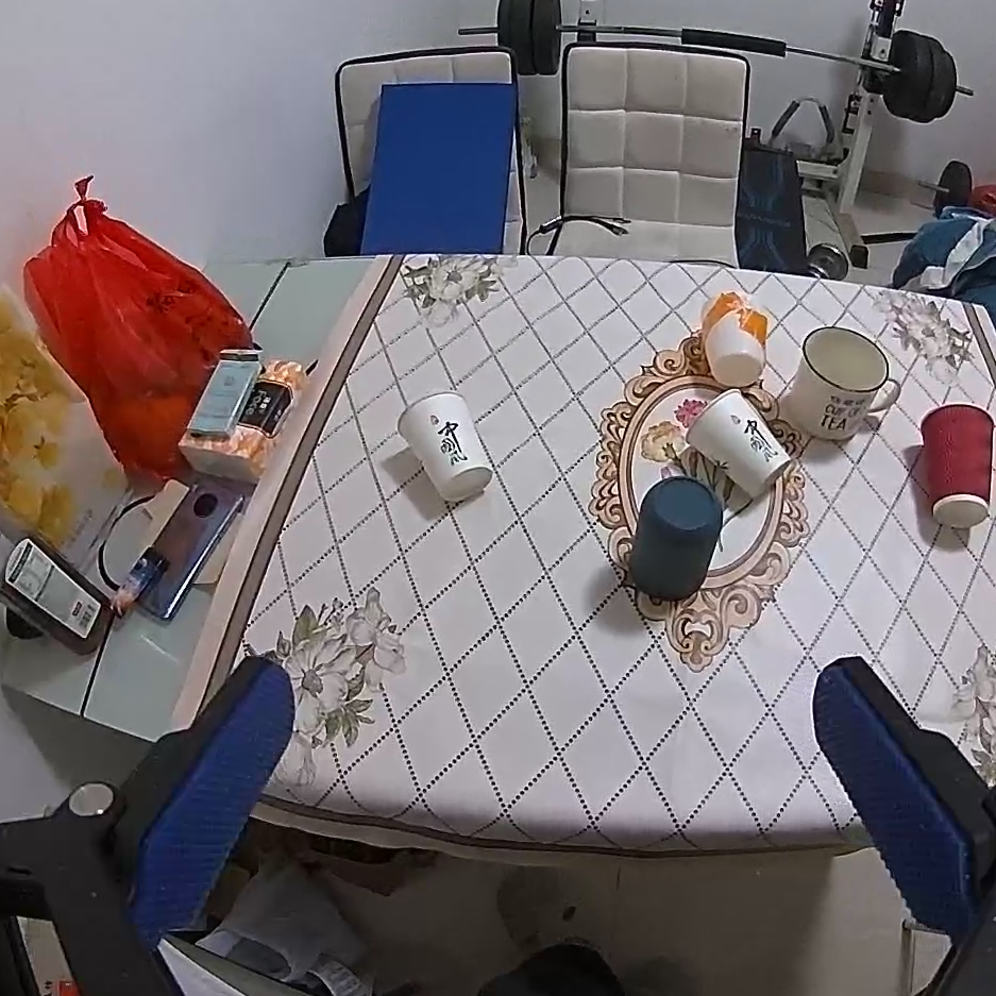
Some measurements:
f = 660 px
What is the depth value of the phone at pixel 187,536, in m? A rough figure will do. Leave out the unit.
0.59
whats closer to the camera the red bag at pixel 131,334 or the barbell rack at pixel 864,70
red bag
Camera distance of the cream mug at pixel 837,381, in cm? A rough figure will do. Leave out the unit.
59
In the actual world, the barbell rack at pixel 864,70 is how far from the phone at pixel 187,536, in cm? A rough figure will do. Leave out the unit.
229
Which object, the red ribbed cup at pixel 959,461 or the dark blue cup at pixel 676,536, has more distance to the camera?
red ribbed cup
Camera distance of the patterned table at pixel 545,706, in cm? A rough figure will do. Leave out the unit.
50
